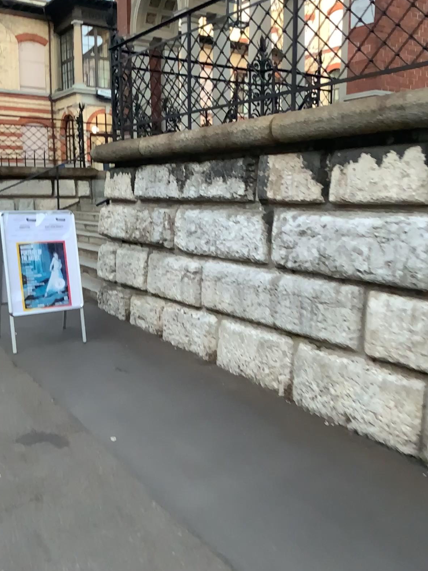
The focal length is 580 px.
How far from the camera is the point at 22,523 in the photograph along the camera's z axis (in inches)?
98.7

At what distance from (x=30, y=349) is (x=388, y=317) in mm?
3164

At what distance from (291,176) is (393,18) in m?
1.15

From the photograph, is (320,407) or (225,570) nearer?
(225,570)

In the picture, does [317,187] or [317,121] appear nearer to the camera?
[317,121]

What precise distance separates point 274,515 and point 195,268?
8.43 ft

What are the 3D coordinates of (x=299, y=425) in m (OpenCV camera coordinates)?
(0.52, 0.85, 3.52)

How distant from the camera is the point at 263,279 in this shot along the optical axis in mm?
4101

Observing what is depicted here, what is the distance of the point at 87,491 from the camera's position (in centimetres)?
278

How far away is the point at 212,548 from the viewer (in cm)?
236

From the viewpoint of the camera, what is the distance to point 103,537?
2.43 meters

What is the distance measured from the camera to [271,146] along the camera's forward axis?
400 centimetres

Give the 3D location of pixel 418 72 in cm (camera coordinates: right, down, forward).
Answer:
(109, -113, 303)

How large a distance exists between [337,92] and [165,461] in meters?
2.37

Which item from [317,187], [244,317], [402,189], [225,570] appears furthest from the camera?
[244,317]

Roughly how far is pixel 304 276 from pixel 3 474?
2.09 metres

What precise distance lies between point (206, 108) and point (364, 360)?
8.07 ft

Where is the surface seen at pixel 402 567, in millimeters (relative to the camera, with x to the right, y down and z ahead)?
(723, 1080, 2239)

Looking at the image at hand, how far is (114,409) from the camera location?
3.71 m

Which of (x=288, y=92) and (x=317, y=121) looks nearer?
(x=317, y=121)

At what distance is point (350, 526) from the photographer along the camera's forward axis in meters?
2.49

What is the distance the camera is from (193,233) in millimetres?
4846

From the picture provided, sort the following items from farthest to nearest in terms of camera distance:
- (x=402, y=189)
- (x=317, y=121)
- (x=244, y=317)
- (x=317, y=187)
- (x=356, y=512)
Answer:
(x=244, y=317)
(x=317, y=187)
(x=317, y=121)
(x=402, y=189)
(x=356, y=512)
